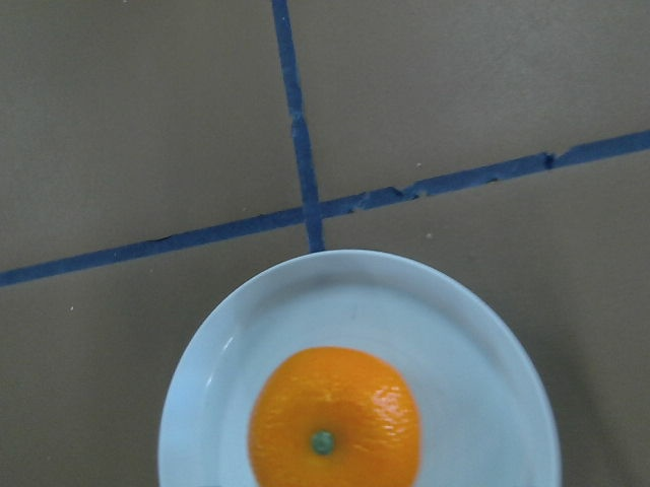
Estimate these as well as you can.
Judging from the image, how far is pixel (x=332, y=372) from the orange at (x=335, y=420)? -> roughly 2.0cm
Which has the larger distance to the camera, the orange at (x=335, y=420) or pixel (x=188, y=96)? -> pixel (x=188, y=96)
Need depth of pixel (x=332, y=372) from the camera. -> roughly 20.9cm
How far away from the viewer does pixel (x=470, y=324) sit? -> roughly 22.3cm
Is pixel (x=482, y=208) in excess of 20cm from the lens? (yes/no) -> yes
